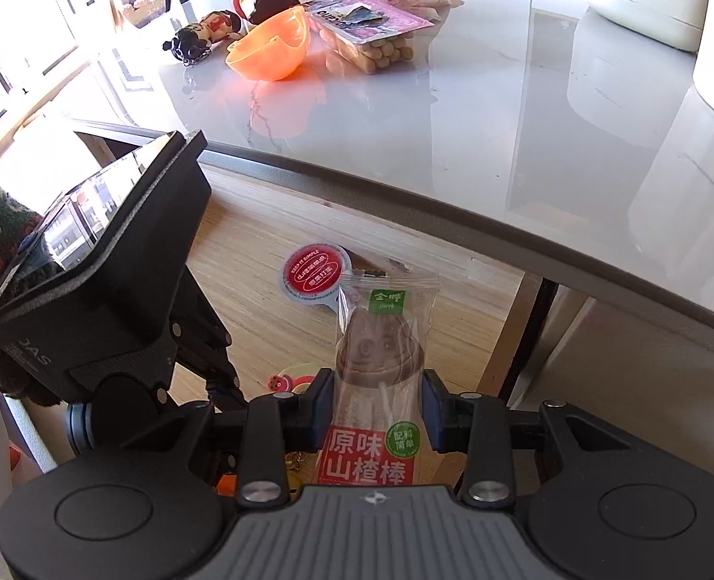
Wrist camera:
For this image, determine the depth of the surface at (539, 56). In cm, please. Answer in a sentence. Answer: It's roughly 18.4 cm from the lens.
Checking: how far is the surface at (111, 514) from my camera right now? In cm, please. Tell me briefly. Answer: Estimated at 4.5 cm.
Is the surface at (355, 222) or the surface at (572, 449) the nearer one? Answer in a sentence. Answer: That's the surface at (572, 449).
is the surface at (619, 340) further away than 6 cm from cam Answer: Yes
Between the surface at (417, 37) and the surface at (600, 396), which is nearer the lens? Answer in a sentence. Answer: That's the surface at (600, 396).
